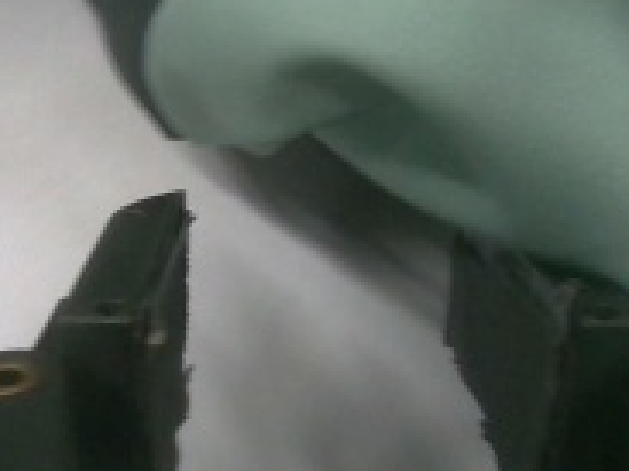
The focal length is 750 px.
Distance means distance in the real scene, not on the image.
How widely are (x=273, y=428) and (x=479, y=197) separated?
77mm

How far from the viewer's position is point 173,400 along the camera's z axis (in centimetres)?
8.5

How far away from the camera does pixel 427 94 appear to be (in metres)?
0.074

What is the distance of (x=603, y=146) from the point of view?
0.077 meters

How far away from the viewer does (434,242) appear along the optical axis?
165 millimetres

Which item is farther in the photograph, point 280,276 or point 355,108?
point 280,276

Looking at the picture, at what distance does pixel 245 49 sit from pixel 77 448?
0.046 meters

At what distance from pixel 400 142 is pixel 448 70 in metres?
0.015

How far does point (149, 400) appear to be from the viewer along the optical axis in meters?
0.076

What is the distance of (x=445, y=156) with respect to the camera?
0.273 feet

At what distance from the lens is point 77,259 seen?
162mm

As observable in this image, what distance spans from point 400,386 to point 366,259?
0.093ft

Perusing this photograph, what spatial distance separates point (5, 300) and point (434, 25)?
4.81 inches

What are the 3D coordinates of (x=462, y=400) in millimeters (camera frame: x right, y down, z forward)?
(28, 32, 148)

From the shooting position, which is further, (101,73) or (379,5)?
(101,73)

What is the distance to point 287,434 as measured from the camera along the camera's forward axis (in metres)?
0.144

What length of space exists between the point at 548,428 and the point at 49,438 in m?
0.049

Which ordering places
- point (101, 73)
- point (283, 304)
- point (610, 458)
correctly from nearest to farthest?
point (610, 458) → point (283, 304) → point (101, 73)

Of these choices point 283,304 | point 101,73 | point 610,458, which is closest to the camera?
point 610,458

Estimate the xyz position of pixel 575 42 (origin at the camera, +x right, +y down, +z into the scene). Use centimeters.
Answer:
(2.5, -1.8, 7.3)

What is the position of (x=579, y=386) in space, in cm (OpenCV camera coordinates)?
(2.6, 1.5, 7.7)

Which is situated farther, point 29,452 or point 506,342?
point 506,342

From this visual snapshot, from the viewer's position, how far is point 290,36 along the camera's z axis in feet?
0.248
